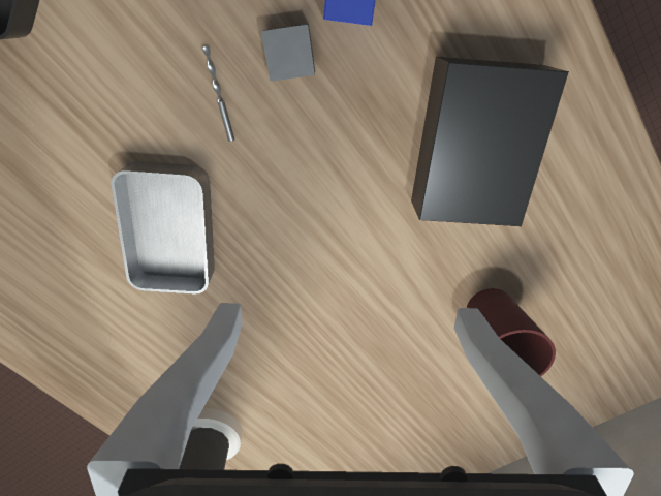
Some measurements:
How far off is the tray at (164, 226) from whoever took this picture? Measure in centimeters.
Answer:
About 46.5 centimeters from the camera.
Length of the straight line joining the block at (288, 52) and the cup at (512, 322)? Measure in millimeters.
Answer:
About 327 millimeters apart.
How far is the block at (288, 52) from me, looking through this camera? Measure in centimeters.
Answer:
Estimated at 36.7 centimeters.
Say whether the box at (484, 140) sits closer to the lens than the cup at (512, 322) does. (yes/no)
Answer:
Yes
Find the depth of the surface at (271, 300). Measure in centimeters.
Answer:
Around 51.4 centimeters.
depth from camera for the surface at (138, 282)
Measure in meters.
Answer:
Its depth is about 0.475 meters.
